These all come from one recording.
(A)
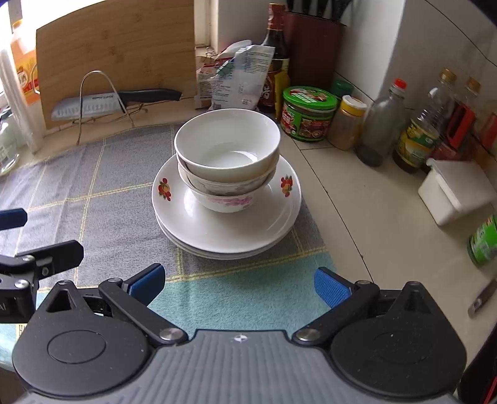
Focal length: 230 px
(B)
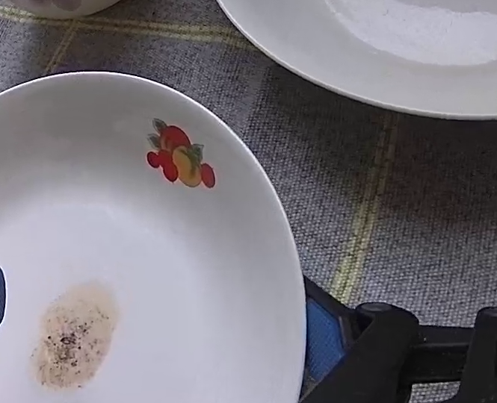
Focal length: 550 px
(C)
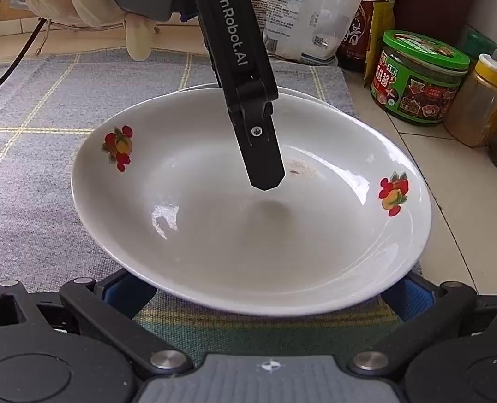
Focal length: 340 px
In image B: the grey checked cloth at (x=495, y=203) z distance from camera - 6.2 inches
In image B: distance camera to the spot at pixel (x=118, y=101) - 6.2 inches
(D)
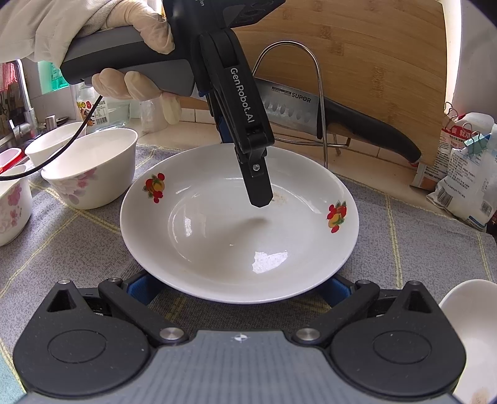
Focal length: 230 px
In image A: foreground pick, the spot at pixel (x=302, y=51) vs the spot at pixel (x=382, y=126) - the spot at pixel (x=382, y=126)
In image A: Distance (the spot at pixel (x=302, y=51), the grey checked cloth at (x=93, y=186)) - 18.2 inches
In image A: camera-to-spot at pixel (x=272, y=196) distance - 11.4 inches
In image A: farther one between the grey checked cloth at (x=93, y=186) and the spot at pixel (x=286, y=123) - the spot at pixel (x=286, y=123)
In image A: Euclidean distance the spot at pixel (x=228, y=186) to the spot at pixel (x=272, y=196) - 3.5 inches
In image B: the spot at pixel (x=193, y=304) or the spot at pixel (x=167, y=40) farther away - the spot at pixel (x=167, y=40)
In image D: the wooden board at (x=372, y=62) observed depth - 7.5 inches
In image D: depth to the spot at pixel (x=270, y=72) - 9.3 inches
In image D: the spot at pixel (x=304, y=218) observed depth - 7.4 inches
